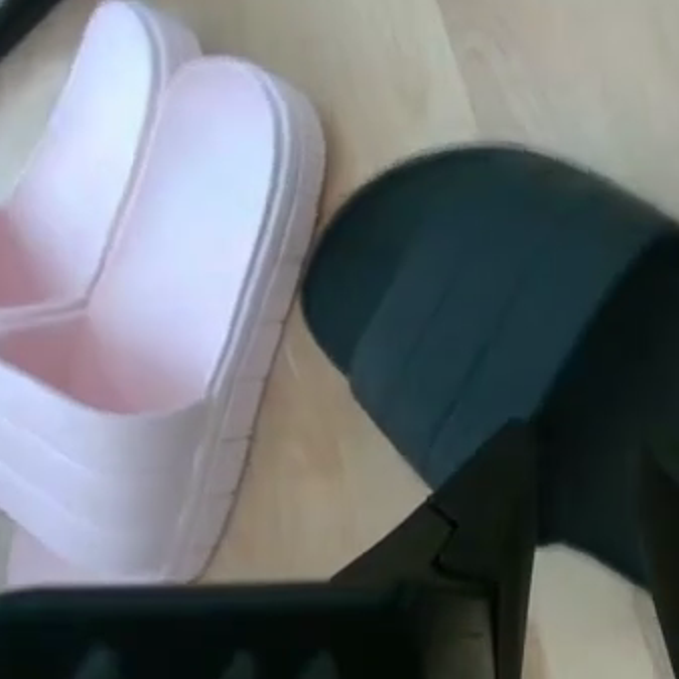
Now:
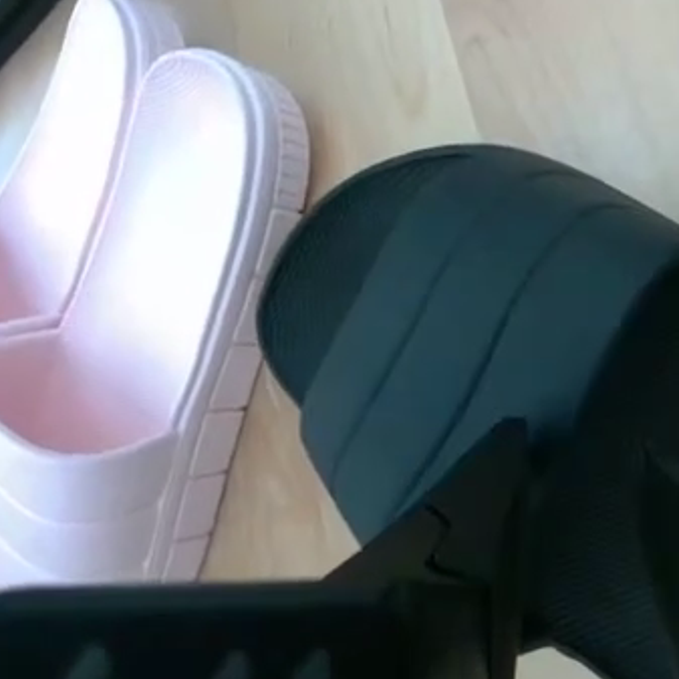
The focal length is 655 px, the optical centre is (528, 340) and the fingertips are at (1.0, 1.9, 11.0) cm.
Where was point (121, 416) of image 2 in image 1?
[155, 384]
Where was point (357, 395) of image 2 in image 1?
[394, 366]
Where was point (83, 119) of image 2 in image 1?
[106, 121]
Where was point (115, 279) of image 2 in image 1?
[142, 264]
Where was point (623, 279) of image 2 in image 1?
[609, 258]
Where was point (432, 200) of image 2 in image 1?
[456, 197]
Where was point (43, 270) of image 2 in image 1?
[65, 258]
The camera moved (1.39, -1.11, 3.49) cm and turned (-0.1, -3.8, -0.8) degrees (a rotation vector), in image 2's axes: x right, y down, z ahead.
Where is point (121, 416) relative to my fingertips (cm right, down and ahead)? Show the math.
Match in image 1: (155, 384)
Lens distortion: small
Corrected for the turn = (155, 384) rotated by (0.1, 3.8, 0.8) degrees = (210, 377)
Disparity in x = 210 - 121 = 89 px
Pixels from centre = 210 - 528 = -318 px
Depth = (focal length * move right - pixels from centre * move ahead) / disparity = (655 * 1.39 - (-318) * 3.49) / 89 = (910.45 - (-1109.82)) / 89 = 2020.27 / 89 = 22.7 cm
Right of the camera: about -14.3 cm
Down from the camera: about 2.6 cm
From the fingertips = (right, down, depth) - fingertips = (-14.3, 2.6, 22.7) - (1.0, 1.9, 11.0) = (-15.3, 0.7, 11.7) cm
If I closed now, would that point be between the fingertips? no
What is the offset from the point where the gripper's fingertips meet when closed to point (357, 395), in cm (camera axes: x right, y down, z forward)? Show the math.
Match in image 1: (394, 366)
Lens distortion: small
Corrected for the turn = (394, 366) rotated by (0.1, 3.8, 0.8) degrees = (438, 363)
Disparity in x = 438 - 357 = 81 px
Pixels from centre = 438 - 528 = -90 px
Depth = (focal length * move right - pixels from centre * move ahead) / disparity = (655 * 1.39 - (-90) * 3.49) / 81 = (910.45 - (-314.1)) / 81 = 1224.55 / 81 = 15.1 cm
Right of the camera = (x - centre x) * depth / focal length = (357 - 528) * 15.1 / 655 = -3.9 cm
Down from the camera = (y - centre y) * depth / focal length = (395 - 340) * 15.1 / 655 = 1.3 cm
From the fingertips = (right, down, depth) - fingertips = (-3.9, 1.3, 15.1) - (1.0, 1.9, 11.0) = (-4.9, -0.6, 4.1) cm
If I closed now, would that point be between the fingertips? no
